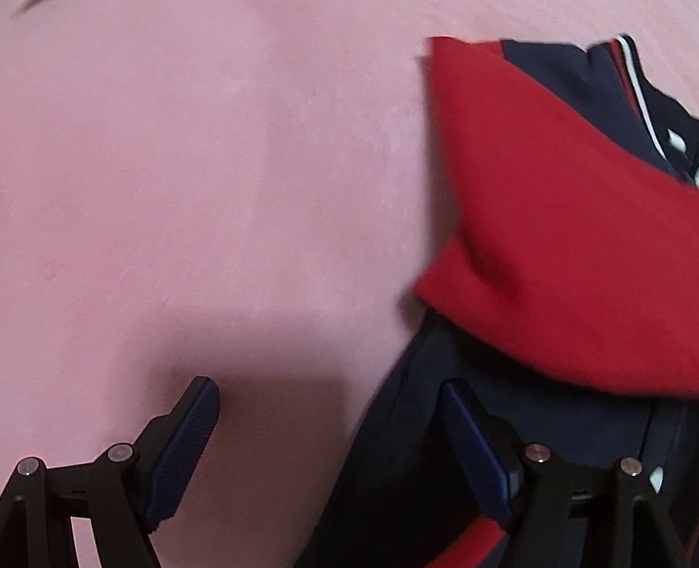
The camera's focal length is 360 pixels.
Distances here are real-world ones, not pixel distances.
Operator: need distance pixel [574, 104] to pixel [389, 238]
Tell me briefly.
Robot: My estimate is 11.1 centimeters.
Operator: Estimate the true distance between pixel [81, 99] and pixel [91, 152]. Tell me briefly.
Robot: 3.8 centimeters or so.
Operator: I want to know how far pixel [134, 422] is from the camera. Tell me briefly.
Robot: It's roughly 9.5 centimeters from the lens.
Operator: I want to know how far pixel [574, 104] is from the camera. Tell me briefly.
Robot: Maybe 11.9 centimeters.
